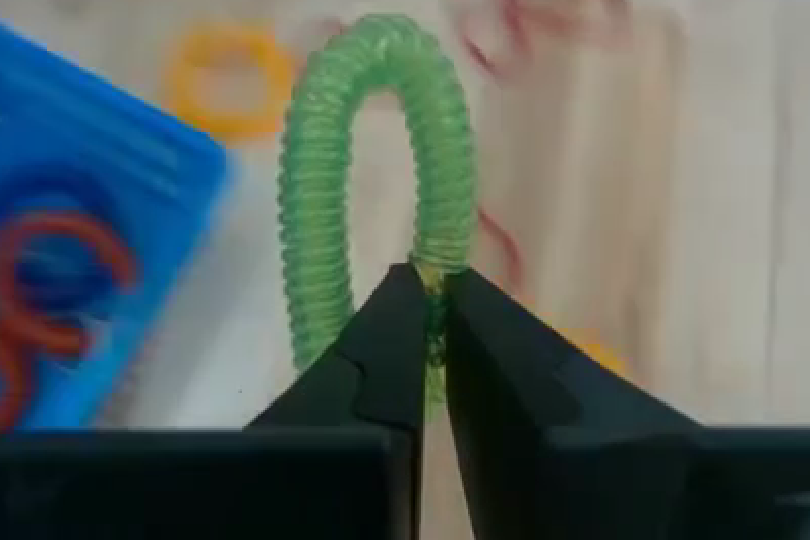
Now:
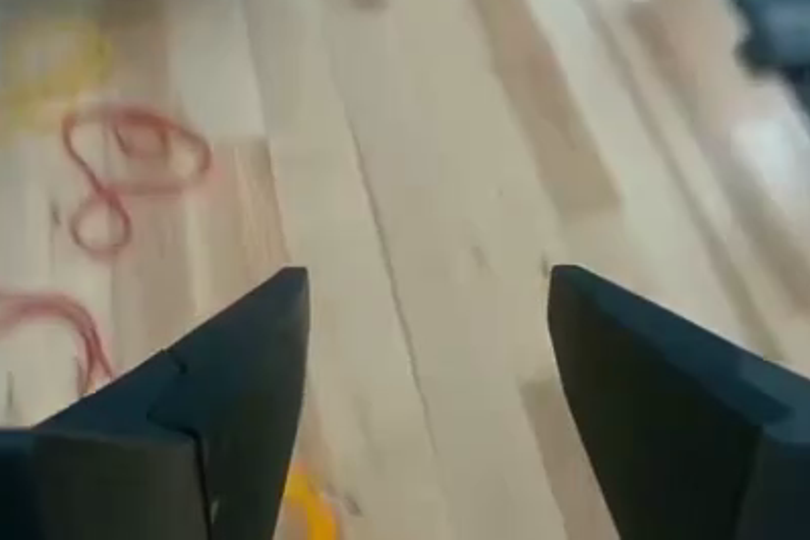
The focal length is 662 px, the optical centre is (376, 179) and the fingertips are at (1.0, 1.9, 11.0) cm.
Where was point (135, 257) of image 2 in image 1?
[522, 87]
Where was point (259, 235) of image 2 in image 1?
[651, 119]
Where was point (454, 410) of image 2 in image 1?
[798, 385]
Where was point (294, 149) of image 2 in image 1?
[711, 44]
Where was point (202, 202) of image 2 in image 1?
[601, 60]
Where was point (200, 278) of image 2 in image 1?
[578, 137]
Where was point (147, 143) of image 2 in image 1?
out of view
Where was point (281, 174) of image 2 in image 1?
[691, 66]
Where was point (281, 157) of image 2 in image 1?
[695, 48]
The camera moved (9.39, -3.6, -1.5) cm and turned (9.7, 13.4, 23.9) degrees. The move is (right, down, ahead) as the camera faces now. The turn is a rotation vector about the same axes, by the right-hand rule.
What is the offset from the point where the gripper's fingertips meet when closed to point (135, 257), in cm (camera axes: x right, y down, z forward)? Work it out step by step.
Match in image 1: (522, 87)
Lens distortion: small
With the camera's turn undone = (522, 87) rotated by (-9.7, -13.4, -23.9) degrees = (343, 180)
Disparity in x = 343 - 135 = 208 px
Pixels from centre = 343 - 376 = -33 px
Depth = (focal length * move right - pixels from centre * move ahead) / disparity = (662 * 9.39 - (-33) * (-1.5)) / 208 = (6216.18 - 49.5) / 208 = 6166.68 / 208 = 29.6 cm
Right of the camera = (x - centre x) * depth / focal length = (135 - 376) * 29.6 / 662 = -10.8 cm
Down from the camera = (y - centre y) * depth / focal length = (257 - 179) * 29.6 / 662 = 3.5 cm
From the fingertips = (right, down, depth) - fingertips = (-10.8, 3.5, 29.6) - (1.0, 1.9, 11.0) = (-11.8, 1.6, 18.6) cm
Would closing now pinch that exact spot? no
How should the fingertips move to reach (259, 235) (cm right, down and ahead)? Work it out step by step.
Match in image 1: (651, 119)
Lens distortion: small
With the camera's turn undone = (651, 119) rotated by (-9.7, -13.4, -23.9) degrees = (463, 161)
Disparity in x = 463 - 259 = 204 px
Pixels from centre = 463 - 376 = 87 px
Depth = (focal length * move right - pixels from centre * move ahead) / disparity = (662 * 9.39 - 87 * (-1.5)) / 204 = (6216.18 - (-130.5)) / 204 = 6346.68 / 204 = 31.1 cm
Right of the camera = (x - centre x) * depth / focal length = (259 - 376) * 31.1 / 662 = -5.5 cm
Down from the camera = (y - centre y) * depth / focal length = (235 - 179) * 31.1 / 662 = 2.6 cm
From the fingertips = (right, down, depth) - fingertips = (-5.5, 2.6, 31.1) - (1.0, 1.9, 11.0) = (-6.5, 0.7, 20.1) cm
Would closing now pinch that exact spot? no
